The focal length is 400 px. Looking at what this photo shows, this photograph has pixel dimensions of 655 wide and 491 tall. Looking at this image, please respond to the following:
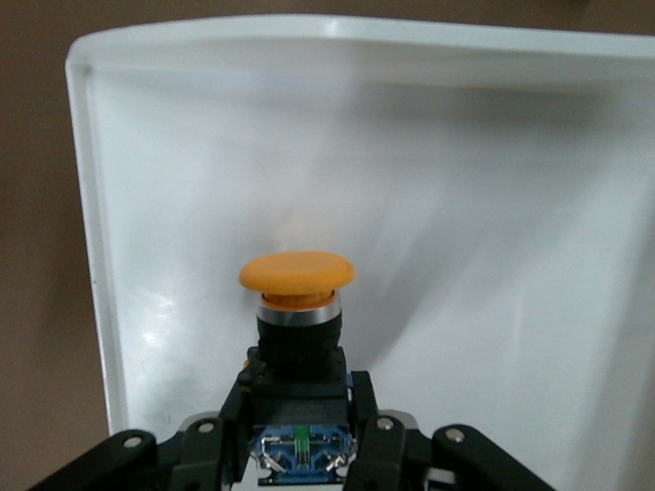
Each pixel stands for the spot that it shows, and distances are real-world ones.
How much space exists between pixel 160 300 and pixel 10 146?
0.285 meters

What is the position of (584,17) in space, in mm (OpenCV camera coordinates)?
(228, -206, 352)

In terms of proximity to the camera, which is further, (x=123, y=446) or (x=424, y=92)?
(x=424, y=92)

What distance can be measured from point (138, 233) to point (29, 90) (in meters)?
0.272

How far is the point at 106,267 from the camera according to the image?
0.517 ft

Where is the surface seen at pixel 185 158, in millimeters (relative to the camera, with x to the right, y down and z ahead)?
(-57, -35, 155)

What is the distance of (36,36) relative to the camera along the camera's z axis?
0.316m

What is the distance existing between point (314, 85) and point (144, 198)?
0.081m

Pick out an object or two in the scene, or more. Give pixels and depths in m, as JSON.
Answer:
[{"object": "button", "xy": [297, 273], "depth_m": 0.136}, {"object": "drawer wall", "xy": [95, 257], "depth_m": 0.157}]

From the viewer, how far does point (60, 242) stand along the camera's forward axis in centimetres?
36.6

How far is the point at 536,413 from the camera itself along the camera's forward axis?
8.22 inches

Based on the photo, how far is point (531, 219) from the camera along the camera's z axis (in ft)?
0.624

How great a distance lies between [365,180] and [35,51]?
0.321 metres

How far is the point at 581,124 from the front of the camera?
16.5cm

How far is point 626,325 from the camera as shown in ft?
0.633

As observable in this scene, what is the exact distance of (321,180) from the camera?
17.4 cm

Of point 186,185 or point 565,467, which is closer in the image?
point 186,185

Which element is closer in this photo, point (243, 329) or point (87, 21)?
point (243, 329)
